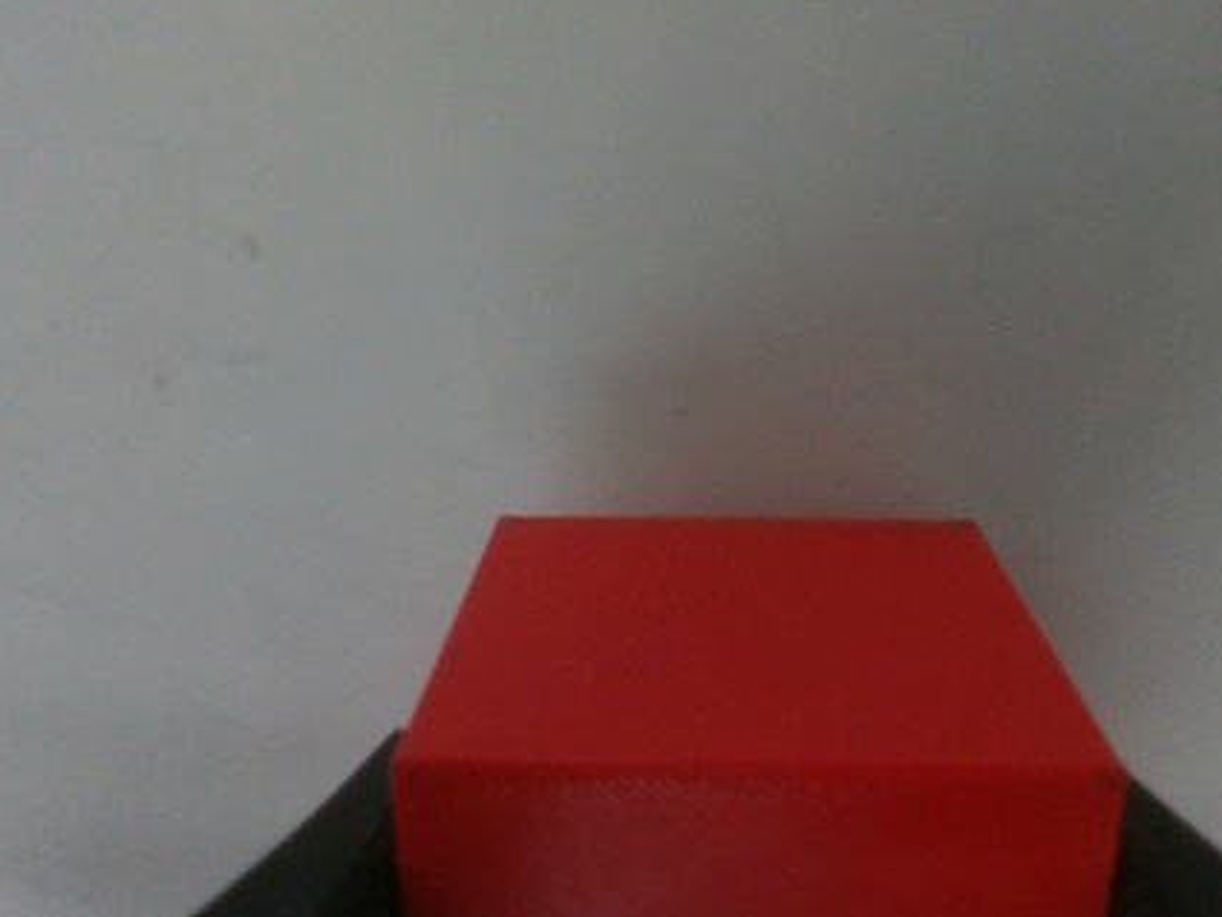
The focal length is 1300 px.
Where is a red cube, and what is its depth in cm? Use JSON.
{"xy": [759, 791], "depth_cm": 9.1}
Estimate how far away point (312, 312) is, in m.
0.150
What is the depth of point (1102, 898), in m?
0.096
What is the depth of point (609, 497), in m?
0.153
